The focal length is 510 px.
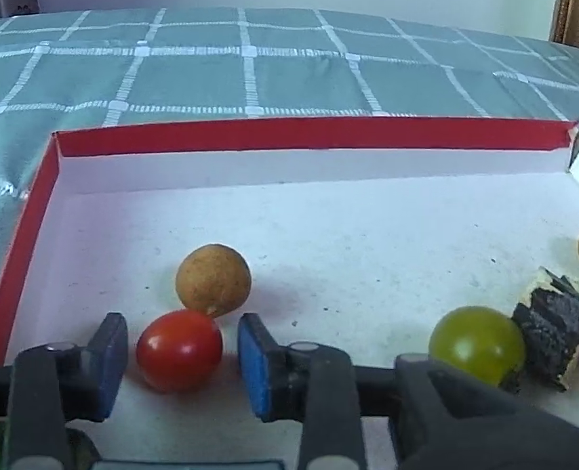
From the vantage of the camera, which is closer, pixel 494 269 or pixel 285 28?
pixel 494 269

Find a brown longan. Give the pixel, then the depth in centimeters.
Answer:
(212,280), 16.9 centimeters

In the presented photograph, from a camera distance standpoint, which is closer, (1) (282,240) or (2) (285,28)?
(1) (282,240)

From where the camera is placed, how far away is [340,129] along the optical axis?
0.821 ft

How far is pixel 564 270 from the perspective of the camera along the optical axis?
0.227 meters

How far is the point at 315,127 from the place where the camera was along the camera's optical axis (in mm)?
247

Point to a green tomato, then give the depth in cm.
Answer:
(476, 346), 14.9 cm

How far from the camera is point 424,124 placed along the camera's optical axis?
261mm

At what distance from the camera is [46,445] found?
0.207 feet

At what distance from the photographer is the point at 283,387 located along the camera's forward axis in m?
0.101

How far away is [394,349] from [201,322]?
0.075 m

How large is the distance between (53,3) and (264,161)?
1.140 metres

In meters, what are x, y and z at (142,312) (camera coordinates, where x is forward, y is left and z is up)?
(0.180, 0.053, -0.029)

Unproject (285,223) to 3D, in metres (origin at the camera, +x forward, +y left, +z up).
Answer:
(0.230, 0.002, 0.005)

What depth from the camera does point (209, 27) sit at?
18.37 inches

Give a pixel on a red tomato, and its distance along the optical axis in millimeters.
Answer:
[177,349], 139 millimeters

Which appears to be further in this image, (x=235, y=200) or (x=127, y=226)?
(x=235, y=200)

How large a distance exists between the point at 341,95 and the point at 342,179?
122 mm

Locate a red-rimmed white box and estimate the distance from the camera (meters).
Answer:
[335, 129], 0.250 meters

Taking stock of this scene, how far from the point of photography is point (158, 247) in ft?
0.681

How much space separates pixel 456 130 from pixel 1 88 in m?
0.320
